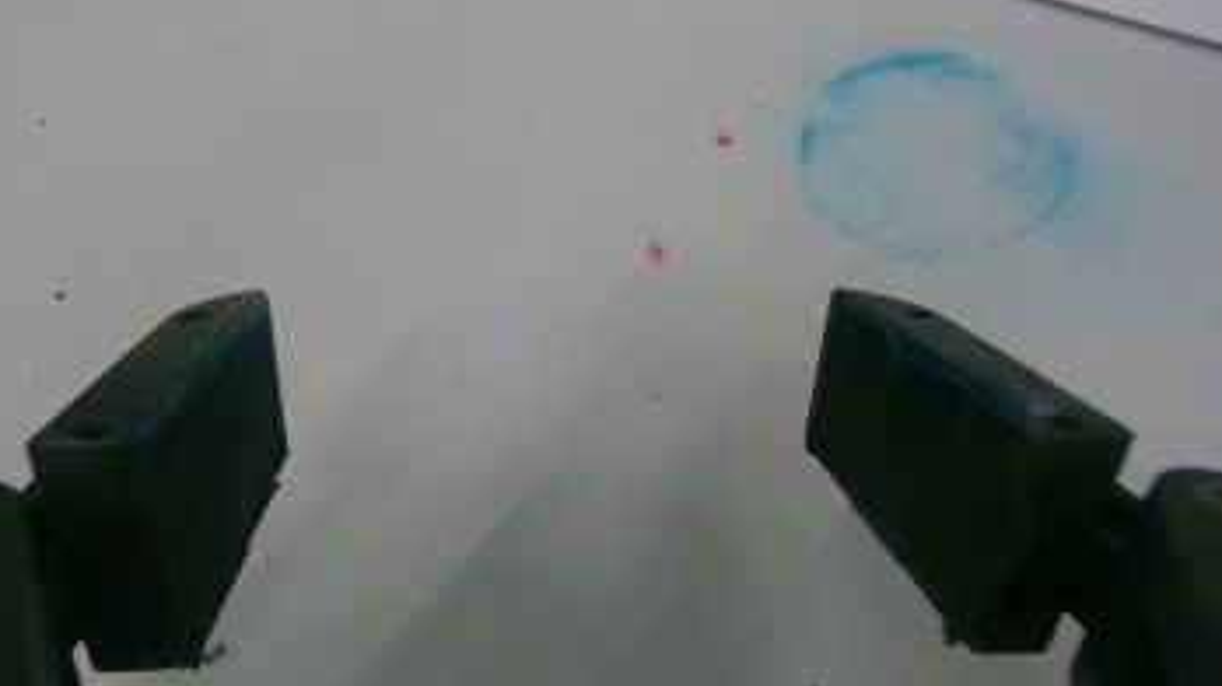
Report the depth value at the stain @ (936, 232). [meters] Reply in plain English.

Measured from the camera, the stain @ (936, 232) is 0.132 m away.

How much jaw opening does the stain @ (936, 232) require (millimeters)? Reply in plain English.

To grasp the stain @ (936, 232), the gripper must open about 47 mm.

